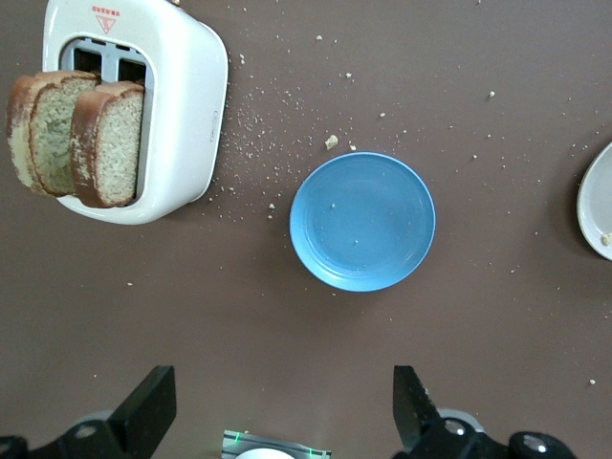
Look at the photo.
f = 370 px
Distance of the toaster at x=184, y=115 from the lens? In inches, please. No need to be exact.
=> Depth: 14 in.
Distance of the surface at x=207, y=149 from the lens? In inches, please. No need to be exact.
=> Depth: 18 in.
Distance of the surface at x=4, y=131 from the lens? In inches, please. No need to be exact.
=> Depth: 20 in.
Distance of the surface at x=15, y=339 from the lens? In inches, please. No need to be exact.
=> Depth: 24 in.
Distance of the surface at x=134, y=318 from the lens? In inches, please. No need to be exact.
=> Depth: 23 in.
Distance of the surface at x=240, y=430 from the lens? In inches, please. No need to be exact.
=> Depth: 26 in.
